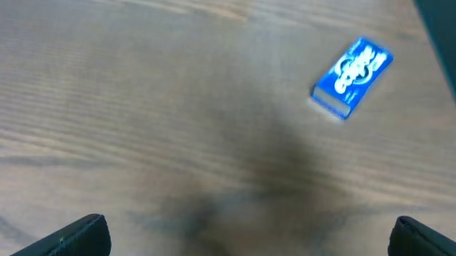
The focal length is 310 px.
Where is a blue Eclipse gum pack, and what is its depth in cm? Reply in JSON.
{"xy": [342, 86], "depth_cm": 25.7}
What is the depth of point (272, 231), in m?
0.22
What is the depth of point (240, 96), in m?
0.28
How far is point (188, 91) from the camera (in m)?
0.28
